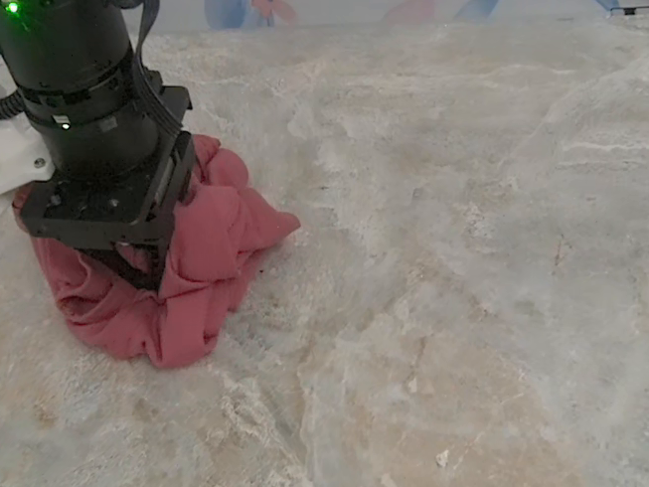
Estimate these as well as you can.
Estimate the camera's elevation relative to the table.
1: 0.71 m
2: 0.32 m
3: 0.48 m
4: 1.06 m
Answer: 2
